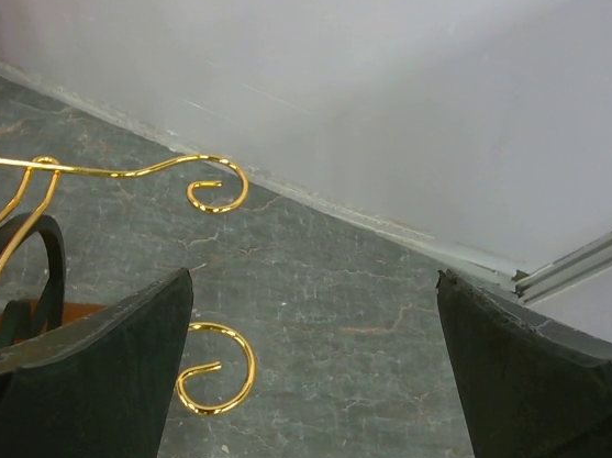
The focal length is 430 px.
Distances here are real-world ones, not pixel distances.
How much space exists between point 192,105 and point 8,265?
0.271 metres

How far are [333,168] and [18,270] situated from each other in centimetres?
38.3

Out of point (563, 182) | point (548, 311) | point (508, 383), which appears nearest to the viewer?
point (508, 383)

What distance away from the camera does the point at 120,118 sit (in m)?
0.584

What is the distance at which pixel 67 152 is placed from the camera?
1.796 ft

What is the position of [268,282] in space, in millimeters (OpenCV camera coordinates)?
(-47, 69, 550)

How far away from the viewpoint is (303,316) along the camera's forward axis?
54.2cm

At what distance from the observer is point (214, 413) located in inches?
17.37

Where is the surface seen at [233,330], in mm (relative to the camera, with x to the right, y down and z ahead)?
(-85, 118, 503)

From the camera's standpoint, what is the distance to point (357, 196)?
0.614 meters

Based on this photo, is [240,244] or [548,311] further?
[548,311]

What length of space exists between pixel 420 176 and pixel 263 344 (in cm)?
29.2

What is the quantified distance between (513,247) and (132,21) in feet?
1.970

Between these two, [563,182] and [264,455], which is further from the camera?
[563,182]

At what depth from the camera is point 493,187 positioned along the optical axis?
552mm

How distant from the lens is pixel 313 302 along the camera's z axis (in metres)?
0.558

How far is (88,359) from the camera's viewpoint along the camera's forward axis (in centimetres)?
8.3

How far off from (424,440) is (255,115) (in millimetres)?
448

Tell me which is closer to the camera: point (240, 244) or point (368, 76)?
point (368, 76)

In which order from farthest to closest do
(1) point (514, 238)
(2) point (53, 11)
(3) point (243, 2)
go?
(1) point (514, 238)
(2) point (53, 11)
(3) point (243, 2)

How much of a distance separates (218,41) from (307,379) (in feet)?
1.285

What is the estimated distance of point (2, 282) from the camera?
0.448 meters

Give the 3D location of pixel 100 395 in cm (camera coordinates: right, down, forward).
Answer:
(-4.2, 3.4, 8.7)
